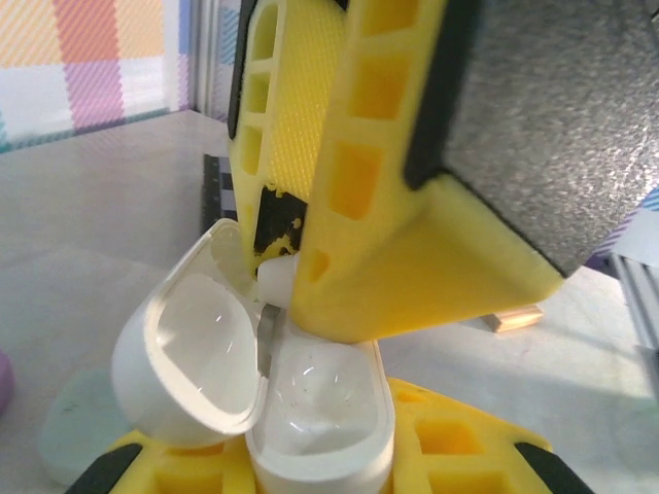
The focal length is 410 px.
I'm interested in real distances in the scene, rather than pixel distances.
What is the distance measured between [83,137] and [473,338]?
0.53 meters

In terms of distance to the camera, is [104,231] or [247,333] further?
[104,231]

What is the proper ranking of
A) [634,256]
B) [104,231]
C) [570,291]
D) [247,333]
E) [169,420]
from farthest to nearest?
[634,256] > [570,291] > [104,231] > [247,333] > [169,420]

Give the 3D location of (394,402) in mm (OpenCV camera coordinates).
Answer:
(13, 28, 73)

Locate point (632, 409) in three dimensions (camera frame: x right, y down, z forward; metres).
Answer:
(0.258, 0.135, 0.335)

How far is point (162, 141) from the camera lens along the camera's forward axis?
57.1 cm

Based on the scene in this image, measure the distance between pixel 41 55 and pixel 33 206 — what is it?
8.95 inches

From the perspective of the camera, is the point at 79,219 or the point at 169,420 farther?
the point at 79,219

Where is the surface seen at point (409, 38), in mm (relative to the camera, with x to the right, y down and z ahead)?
(10, -23, 45)

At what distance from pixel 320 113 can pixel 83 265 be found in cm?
32.9

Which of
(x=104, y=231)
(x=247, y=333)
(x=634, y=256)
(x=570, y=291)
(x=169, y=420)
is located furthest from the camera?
(x=634, y=256)

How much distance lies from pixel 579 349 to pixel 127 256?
0.43 meters

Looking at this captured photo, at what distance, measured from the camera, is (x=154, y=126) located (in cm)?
61.2

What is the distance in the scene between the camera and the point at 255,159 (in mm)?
90

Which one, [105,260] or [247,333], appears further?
[105,260]

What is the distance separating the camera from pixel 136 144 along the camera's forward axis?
0.55 metres

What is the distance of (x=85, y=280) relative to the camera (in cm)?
32.4

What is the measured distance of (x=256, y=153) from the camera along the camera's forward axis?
90 mm

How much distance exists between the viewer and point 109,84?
588 millimetres

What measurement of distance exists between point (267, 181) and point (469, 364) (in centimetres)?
31.1

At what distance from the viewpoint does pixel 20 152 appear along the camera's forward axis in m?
0.47

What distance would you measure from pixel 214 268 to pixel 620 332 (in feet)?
1.61

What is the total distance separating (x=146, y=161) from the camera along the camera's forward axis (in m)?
0.51
